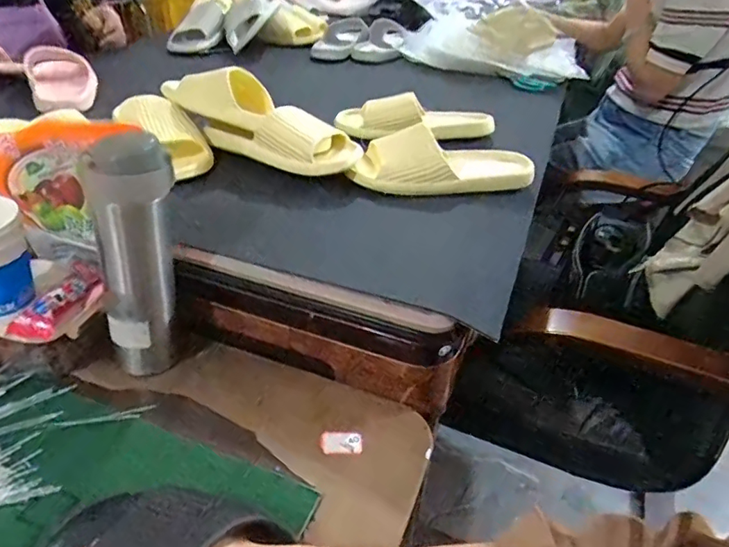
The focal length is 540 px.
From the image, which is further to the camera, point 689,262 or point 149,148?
point 689,262

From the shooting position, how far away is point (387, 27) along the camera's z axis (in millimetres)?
1380

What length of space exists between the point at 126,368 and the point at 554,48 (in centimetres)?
123.8

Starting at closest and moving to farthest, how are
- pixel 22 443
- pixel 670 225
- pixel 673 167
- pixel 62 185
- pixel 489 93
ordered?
pixel 22 443 → pixel 62 185 → pixel 670 225 → pixel 489 93 → pixel 673 167

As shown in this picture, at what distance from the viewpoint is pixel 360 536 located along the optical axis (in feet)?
1.36

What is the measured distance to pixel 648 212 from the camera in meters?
1.14

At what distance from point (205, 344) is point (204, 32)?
101.0 centimetres

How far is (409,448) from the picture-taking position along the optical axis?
1.612 feet

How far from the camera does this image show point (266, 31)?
4.911ft

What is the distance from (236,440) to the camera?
480mm

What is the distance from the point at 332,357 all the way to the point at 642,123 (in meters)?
1.17

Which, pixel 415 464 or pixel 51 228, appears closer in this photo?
pixel 415 464

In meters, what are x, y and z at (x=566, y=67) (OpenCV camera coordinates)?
(0.459, -0.468, 1.223)

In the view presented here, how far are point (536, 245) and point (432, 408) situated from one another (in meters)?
0.80

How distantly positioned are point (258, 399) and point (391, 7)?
5.466ft

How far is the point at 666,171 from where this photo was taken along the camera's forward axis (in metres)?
1.41

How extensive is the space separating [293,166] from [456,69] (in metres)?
0.61

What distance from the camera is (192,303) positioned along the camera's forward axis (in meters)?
0.57

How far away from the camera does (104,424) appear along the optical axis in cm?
47.3

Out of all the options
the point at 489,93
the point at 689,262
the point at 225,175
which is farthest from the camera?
the point at 489,93

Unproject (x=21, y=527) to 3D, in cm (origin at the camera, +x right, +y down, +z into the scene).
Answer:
(-25.3, 18.8, 39.7)

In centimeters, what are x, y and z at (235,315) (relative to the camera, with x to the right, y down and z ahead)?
(-13.4, 4.4, 55.8)

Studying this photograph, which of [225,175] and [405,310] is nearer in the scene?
[405,310]
